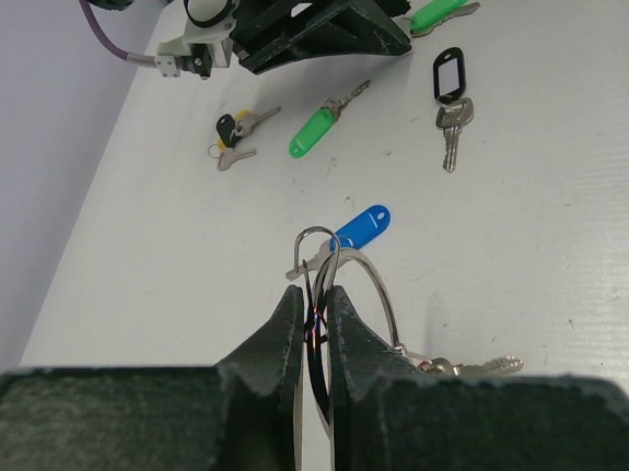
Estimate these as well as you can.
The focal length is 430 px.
### In this photo, does the blue-capped key at pixel 363,226 lie less than 30 inches from the point the shot was taken from? Yes or no?
Yes.

### distance from camera to the silver key at pixel 476,364? Give it in inches.
8.5 inches.

### Please estimate how far the blue-capped key at pixel 363,226 lies from the silver key at pixel 476,364. Give it in inches.
4.5 inches.

### I'm wondering how far the point at 302,53 is from the point at 546,238. Give it in inches.
8.4 inches.

### Camera-wise, the point at 260,146 or the point at 546,238, which is closer?
The point at 546,238.

